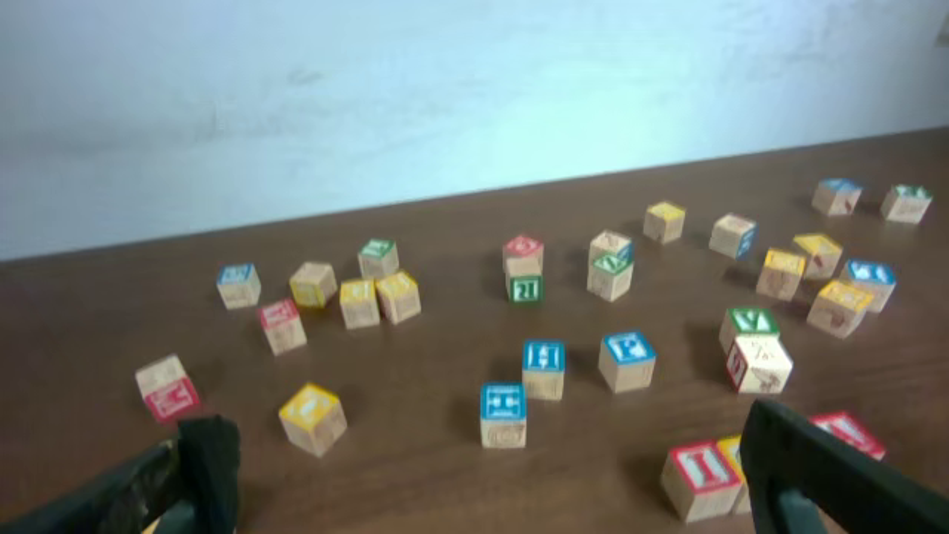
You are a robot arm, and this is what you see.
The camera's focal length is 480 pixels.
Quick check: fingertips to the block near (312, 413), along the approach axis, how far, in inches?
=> 7.0
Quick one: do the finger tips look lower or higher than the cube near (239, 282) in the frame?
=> lower
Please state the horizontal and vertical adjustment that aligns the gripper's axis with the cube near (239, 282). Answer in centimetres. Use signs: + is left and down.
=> [22.7, 14.4]
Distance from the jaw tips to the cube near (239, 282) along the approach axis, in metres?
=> 0.337
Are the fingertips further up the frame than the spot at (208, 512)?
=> yes
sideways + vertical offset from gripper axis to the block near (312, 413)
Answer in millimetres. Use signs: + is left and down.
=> [110, 159]
